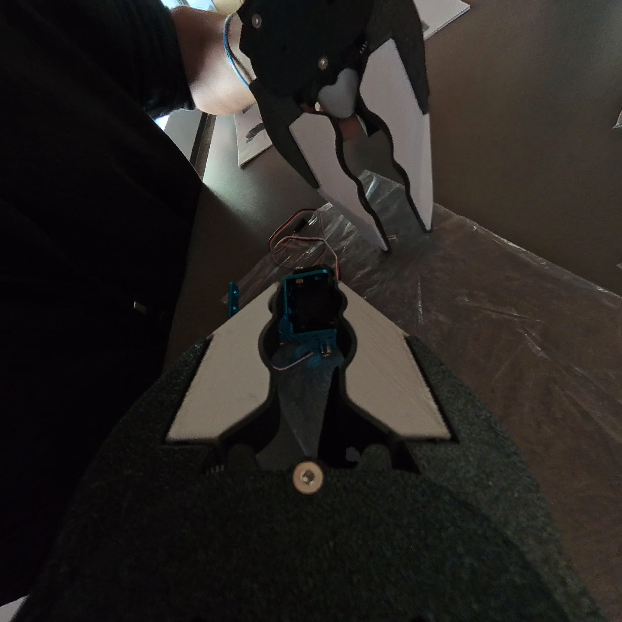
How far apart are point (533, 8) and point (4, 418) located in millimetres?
492

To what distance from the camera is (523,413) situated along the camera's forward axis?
0.121 meters

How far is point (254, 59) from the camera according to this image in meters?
0.152

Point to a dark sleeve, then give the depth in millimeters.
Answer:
[84,168], 224 millimeters

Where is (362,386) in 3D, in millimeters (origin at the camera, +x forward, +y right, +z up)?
(75, 15, -22)

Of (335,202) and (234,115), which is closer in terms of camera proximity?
(335,202)

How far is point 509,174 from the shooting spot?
171mm

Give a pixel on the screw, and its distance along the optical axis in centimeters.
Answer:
(392,238), 19.3 centimeters

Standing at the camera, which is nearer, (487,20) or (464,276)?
(464,276)

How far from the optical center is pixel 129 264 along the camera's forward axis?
9.78 inches

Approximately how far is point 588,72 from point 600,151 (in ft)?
0.236

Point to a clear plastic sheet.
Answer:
(488, 319)

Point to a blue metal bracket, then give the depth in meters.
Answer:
(307, 336), 0.140 meters

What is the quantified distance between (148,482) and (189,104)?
1.543ft

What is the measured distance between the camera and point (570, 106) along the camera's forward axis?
169 mm

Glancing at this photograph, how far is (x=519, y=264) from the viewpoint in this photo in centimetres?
14.7

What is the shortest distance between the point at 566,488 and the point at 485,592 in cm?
10.8

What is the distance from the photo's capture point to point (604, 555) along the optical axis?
9.6 cm

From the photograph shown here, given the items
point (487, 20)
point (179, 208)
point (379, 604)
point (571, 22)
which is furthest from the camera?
point (179, 208)

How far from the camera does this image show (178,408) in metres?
0.069

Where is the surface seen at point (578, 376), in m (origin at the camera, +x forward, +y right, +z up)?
(0.118, 0.121, -0.030)
